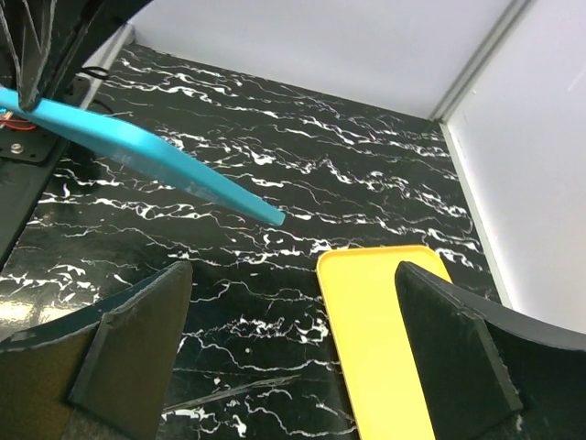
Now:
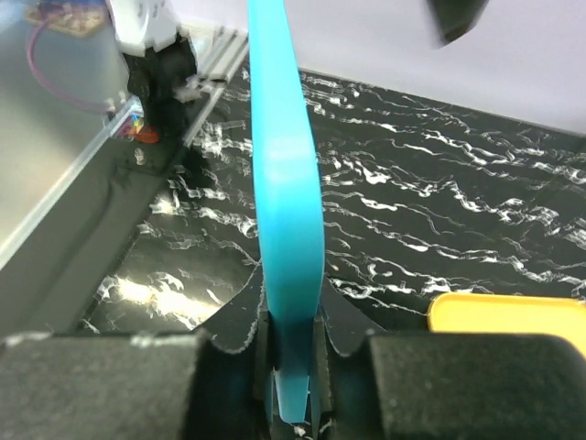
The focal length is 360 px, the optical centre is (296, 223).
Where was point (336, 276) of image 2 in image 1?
[235, 247]
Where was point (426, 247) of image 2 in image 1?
[309, 215]
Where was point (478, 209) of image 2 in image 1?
[349, 181]
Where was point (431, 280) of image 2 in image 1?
[316, 242]
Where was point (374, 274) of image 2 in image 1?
[268, 242]
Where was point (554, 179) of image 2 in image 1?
[404, 154]
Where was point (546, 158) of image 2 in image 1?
[398, 138]
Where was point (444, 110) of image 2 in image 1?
[317, 98]
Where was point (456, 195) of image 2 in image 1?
[331, 171]
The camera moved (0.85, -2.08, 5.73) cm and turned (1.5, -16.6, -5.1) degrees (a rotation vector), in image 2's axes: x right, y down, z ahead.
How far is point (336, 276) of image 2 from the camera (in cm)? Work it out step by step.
Same point in image 1: (235, 247)
Lens distortion: small
Without the rotation = (235, 247) rotated by (-1.5, 16.6, 5.1) degrees = (338, 255)
Shift in y = 255 - 276 = -21 px
Pixels from centre = 255 - 223 = 32 px
Depth = (focal length * move down - pixels from centre * move ahead) / shift = (360 * (-2.08) - 32 * 5.73) / (-21) = (-748.8 - 183.36) / (-21) = -932.16 / (-21) = 44.4 cm
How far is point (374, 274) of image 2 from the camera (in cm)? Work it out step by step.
Same point in image 1: (268, 242)
Lens distortion: small
Without the rotation = (268, 242) rotated by (-1.5, 16.6, 5.1) degrees = (371, 254)
Shift in y = 254 - 274 = -20 px
Pixels from centre = 254 - 223 = 31 px
Depth = (focal length * move down - pixels from centre * move ahead) / shift = (360 * (-2.08) - 31 * 5.73) / (-20) = (-748.8 - 177.63) / (-20) = -926.43 / (-20) = 46.3 cm
